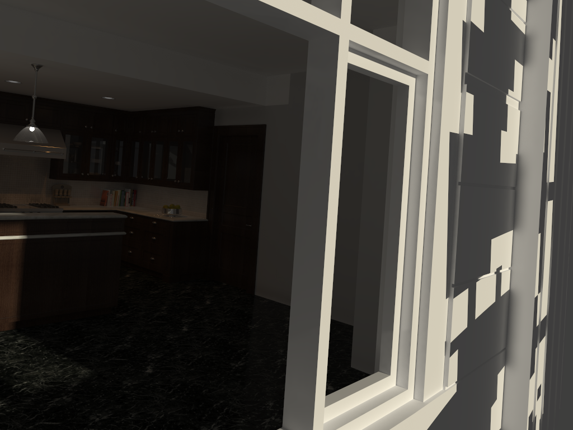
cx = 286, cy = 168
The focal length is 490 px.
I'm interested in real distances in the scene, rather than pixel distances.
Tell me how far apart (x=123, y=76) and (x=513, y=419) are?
468cm

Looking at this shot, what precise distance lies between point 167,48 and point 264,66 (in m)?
1.24

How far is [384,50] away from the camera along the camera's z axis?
6.94 ft

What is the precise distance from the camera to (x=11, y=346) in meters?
4.30

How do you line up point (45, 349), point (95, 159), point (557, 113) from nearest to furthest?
point (557, 113)
point (45, 349)
point (95, 159)

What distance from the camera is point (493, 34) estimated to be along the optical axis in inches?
113

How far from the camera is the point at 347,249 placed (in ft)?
18.8

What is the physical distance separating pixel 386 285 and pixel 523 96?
5.80 ft

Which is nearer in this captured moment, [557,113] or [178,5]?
[557,113]

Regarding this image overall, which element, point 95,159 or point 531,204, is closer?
point 531,204

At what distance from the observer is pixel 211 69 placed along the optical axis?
20.1ft

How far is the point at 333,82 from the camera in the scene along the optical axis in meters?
1.88

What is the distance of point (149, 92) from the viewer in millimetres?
6296

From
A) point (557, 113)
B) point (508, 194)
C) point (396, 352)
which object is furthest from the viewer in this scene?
point (557, 113)

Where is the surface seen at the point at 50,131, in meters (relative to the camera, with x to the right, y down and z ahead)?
(-3.67, -0.57, 7.69)

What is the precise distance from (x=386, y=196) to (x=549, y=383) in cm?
233

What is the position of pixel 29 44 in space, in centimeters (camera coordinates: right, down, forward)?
(-239, -115, 459)

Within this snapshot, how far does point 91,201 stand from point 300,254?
24.5 ft

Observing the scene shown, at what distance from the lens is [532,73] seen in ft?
10.8

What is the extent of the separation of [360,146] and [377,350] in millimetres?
3341

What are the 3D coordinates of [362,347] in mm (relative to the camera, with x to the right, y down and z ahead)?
(663, 1560, 4290)

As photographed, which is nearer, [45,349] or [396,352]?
[396,352]

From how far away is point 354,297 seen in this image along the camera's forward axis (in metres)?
5.62
